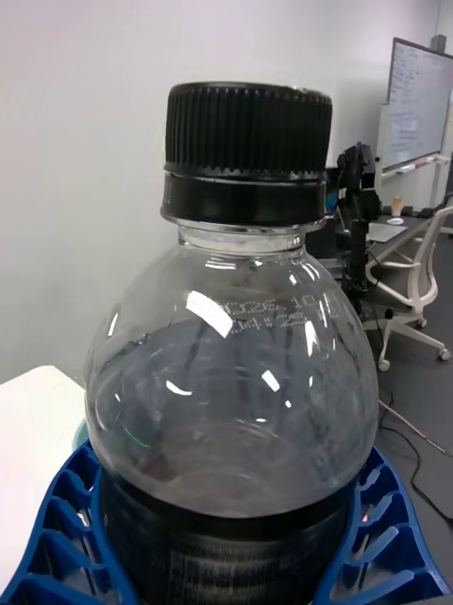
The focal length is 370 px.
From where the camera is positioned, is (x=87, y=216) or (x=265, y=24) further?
(x=265, y=24)

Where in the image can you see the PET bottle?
(231, 379)

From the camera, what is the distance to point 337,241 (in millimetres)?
1946

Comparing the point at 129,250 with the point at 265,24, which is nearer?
the point at 129,250

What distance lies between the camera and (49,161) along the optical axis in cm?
134.7

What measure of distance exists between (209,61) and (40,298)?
4.463 feet

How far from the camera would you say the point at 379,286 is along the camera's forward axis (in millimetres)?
2093

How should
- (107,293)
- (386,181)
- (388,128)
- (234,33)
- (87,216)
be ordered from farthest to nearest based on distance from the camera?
(386,181) → (388,128) → (234,33) → (107,293) → (87,216)

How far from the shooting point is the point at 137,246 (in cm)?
171.8

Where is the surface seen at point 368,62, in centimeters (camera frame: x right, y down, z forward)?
(116.4, -193.4, 291.9)

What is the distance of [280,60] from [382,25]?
149.8 centimetres

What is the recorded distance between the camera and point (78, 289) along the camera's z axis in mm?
1553

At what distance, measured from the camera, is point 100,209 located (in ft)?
5.048

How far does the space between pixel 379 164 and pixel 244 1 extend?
5.103 feet

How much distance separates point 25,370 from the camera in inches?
57.49

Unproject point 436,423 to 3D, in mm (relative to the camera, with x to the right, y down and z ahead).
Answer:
(1020, 565, 1749)

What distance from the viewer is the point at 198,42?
5.580 feet

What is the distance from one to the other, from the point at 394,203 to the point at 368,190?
200.9 centimetres
